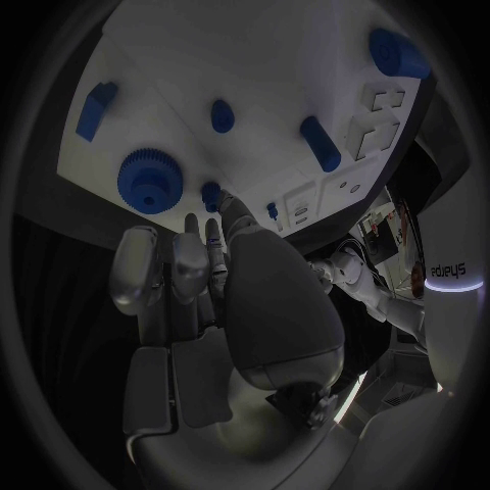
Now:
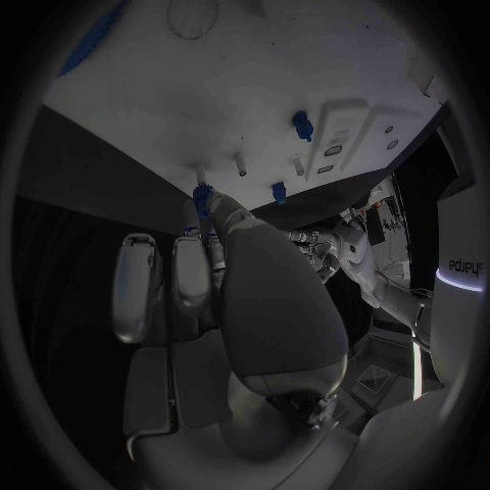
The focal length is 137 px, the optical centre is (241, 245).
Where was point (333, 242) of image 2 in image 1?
[326, 268]
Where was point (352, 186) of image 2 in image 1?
[339, 218]
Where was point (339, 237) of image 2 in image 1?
[332, 263]
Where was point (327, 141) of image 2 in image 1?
[293, 209]
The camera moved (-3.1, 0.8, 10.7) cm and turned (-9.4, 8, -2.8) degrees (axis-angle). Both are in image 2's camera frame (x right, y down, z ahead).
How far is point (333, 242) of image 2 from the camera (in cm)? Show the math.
Match in image 1: (326, 268)
Lens distortion: too large to triangulate
Estimated depth: about 29.9 cm
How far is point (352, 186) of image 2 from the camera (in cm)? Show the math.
Match in image 1: (339, 218)
Lens distortion: too large to triangulate
Estimated depth: about 26.7 cm
